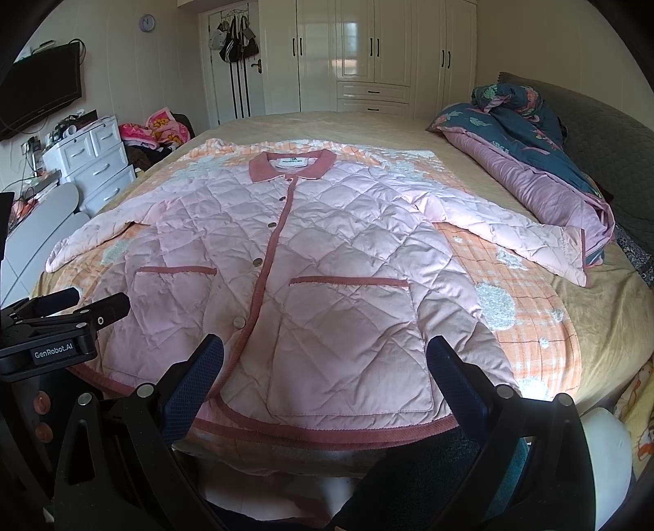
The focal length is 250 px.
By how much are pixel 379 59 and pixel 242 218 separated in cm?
264.8

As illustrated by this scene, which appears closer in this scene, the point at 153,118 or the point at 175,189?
the point at 175,189

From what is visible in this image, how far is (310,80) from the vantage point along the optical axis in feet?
6.920

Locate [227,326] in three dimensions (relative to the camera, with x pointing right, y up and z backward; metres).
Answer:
(-0.108, -0.064, -0.256)

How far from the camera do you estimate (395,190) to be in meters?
0.475

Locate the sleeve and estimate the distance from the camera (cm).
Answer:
(511,241), 36.8 cm

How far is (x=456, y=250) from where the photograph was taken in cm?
38.1

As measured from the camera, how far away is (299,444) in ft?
0.592

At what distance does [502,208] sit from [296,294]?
19.36 inches

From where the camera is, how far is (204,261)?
1.074ft

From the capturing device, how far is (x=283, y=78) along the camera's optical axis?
82.19 inches

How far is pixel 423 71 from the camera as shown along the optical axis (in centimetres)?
192.0

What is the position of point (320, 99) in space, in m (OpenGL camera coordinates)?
(-0.055, 1.816, -2.263)

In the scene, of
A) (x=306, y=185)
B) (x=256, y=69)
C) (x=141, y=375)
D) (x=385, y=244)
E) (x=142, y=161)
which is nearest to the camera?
(x=141, y=375)

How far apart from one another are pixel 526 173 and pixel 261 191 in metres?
0.785

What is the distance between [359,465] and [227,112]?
3768mm

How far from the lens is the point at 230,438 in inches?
7.44

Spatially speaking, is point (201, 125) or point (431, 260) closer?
point (431, 260)
